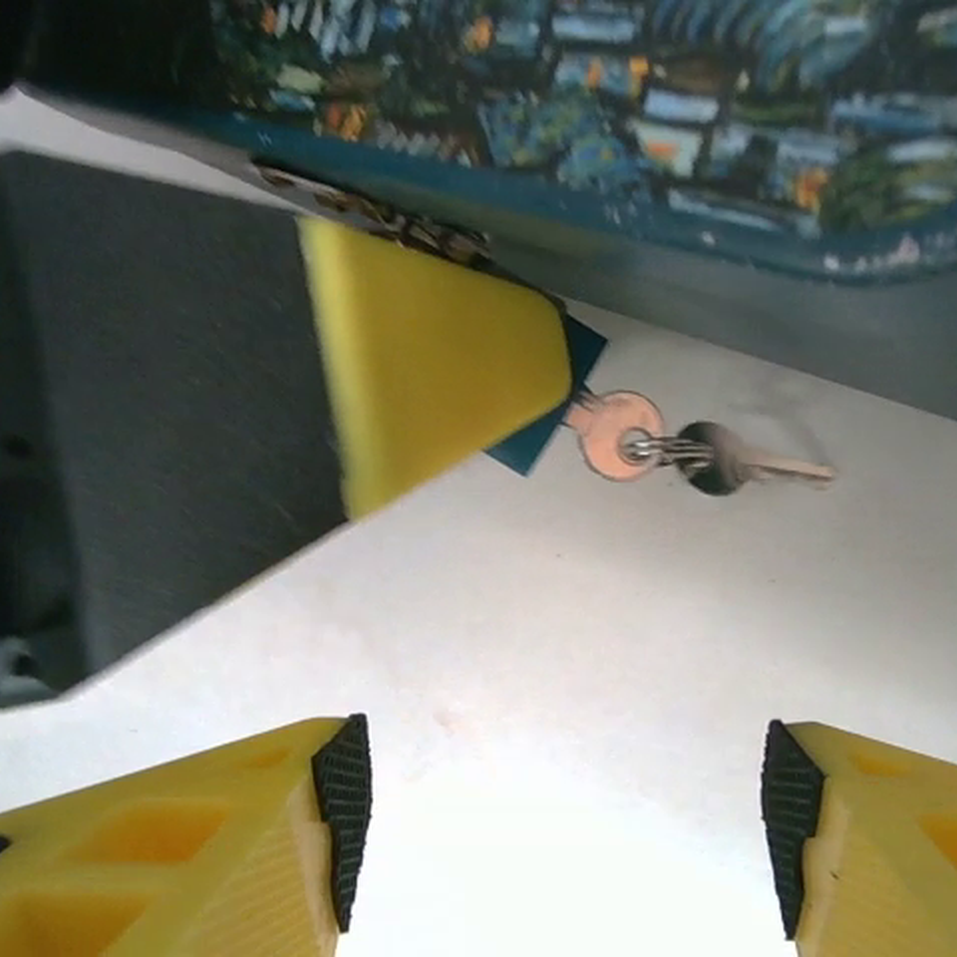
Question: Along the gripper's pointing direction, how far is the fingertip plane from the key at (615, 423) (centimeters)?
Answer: Roughly 7.9 cm

